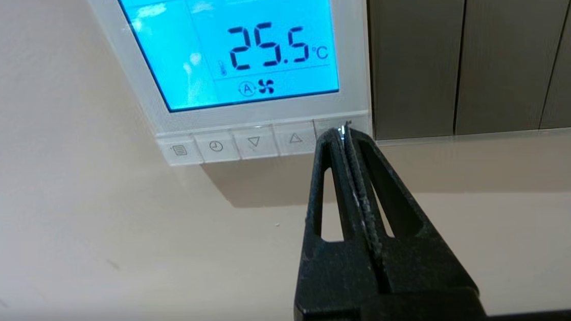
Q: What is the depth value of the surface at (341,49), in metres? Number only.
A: 0.10
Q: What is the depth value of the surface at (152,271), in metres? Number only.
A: 0.21
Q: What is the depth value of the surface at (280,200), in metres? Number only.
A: 0.16
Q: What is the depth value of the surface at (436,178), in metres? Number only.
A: 0.14
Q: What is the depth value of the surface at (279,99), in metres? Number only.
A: 0.11
